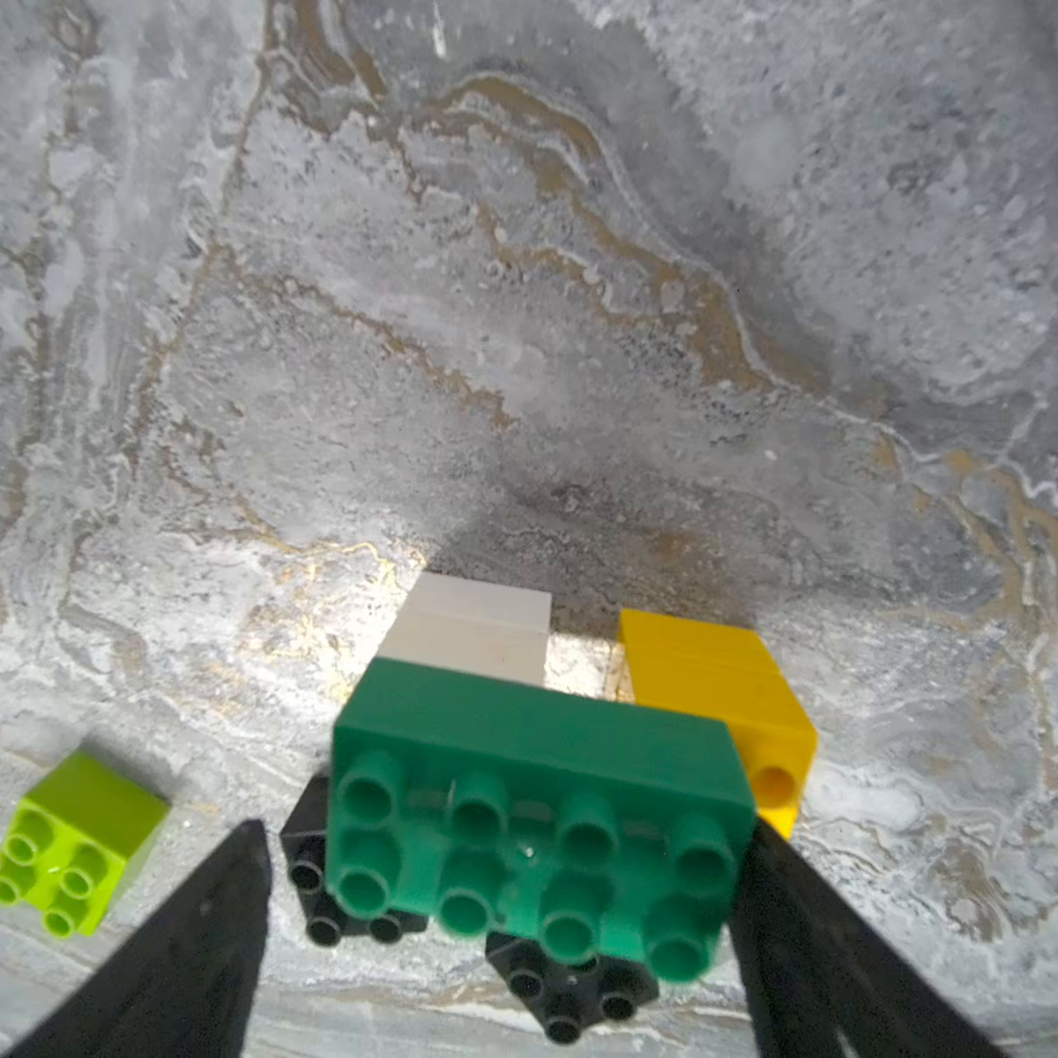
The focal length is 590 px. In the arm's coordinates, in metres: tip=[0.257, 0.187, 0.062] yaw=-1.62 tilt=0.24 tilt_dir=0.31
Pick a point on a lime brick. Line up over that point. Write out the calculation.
Lime brick: at (82, 831)
Spot straight below the gripper: (510, 854)
Offset right in the image ≈ -0.114 m
Offset up in the image ≈ -0.040 m (as if seen from straight overhead; perspective puts the point's pixel above the landing spot)
Image right, in the arm's axes = (cos(yaw), sin(yaw)) = (cos(-1.62), sin(-1.62)) = (-0.049, -0.999)
Image up, in the arm's axes = (-sin(yaw), cos(yaw)) = (0.999, -0.049)
Move = offset right * image right + offset up * image up = -0.114 * (-0.049, -0.999) + (-0.040) * (0.999, -0.049) = (-0.034, 0.116) m
Goal = tip + move = (0.257, 0.187) + (-0.034, 0.116) = (0.223, 0.303) m
Distance to move = sqrt((-0.034)^2 + 0.116^2) = 0.121 m
Already lined up (within 0.02 m)? 0.121 >= 0.02, so no
